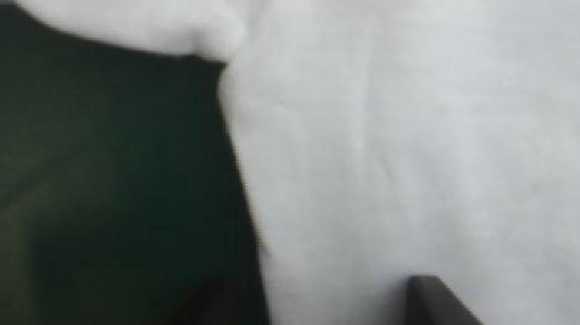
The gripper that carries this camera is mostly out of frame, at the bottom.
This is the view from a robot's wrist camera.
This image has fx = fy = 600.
Find the left/right offset of the T-shirt seen at column 467, row 84 relative to the tips of the gripper.
a) left 2.7 cm b) right 2.7 cm

b) right 2.7 cm

If the end effector travels 3 cm straight along where it's pointed, does it stop short of the T-shirt seen at column 467, row 84?
a) No b) Yes

a) No

